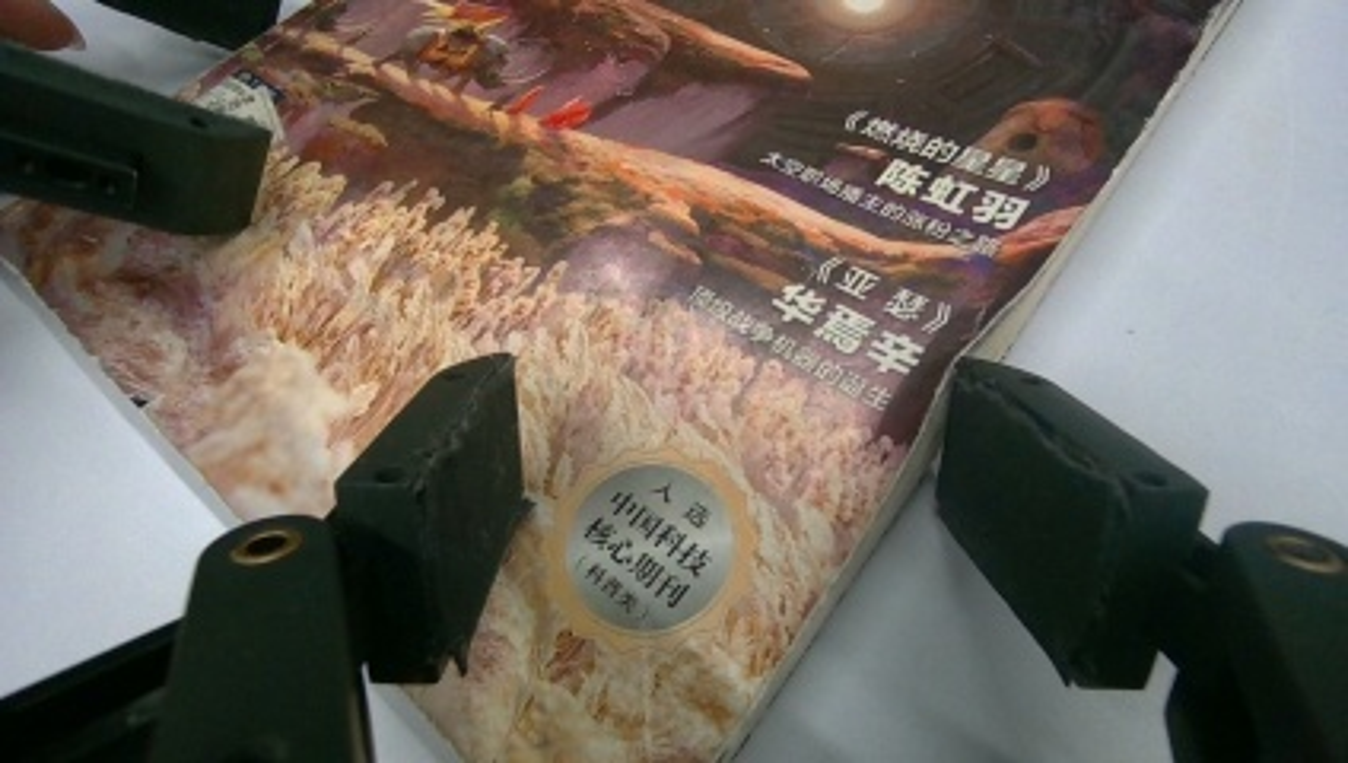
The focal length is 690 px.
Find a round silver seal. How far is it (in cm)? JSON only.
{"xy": [653, 532], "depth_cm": 10.2}
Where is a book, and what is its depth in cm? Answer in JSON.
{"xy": [732, 205], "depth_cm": 12.7}
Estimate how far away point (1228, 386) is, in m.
0.109
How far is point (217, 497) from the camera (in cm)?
11.4
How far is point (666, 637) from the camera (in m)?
0.096
